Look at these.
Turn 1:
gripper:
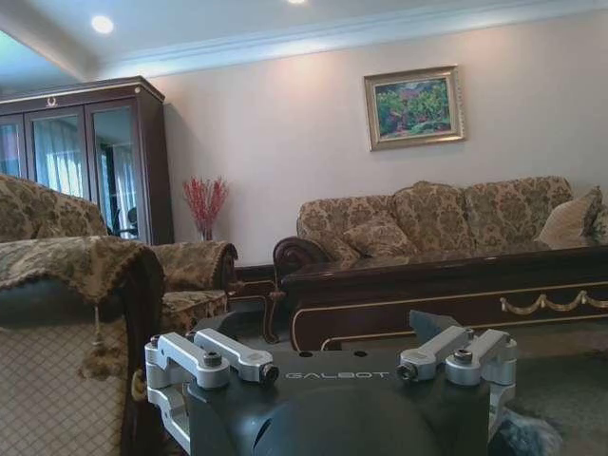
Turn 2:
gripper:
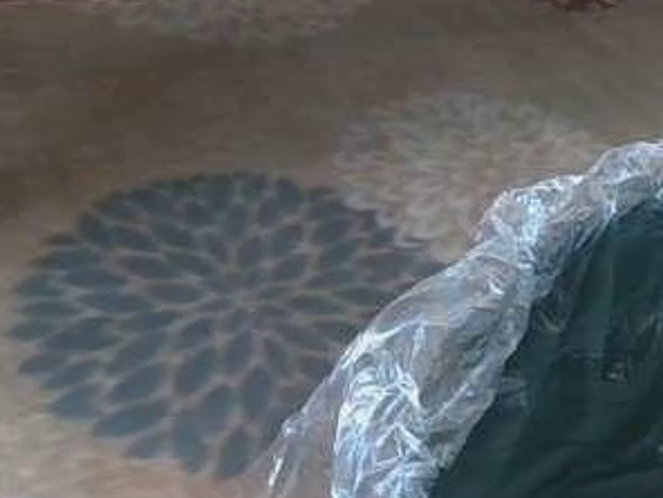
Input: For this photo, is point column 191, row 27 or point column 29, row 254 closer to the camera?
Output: Point column 29, row 254.
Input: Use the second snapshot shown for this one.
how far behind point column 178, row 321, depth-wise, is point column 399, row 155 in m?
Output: 0.23 m.
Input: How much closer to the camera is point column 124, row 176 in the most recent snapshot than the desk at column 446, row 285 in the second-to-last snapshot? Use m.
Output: 0.21 m.
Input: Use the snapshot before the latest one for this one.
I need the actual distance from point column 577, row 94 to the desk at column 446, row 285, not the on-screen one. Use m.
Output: 3.00 m.
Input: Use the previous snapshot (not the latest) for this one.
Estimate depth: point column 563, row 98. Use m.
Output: 3.09 m.
